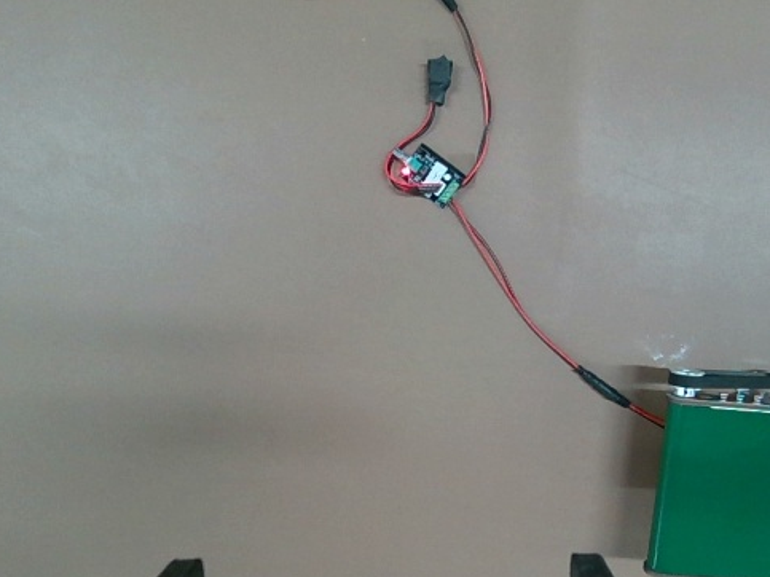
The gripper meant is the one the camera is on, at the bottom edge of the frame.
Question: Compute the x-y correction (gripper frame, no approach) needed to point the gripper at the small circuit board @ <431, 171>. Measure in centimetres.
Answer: right 1.0 cm, then up 17.3 cm

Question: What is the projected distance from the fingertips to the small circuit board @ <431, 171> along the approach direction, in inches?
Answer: 15.3 in

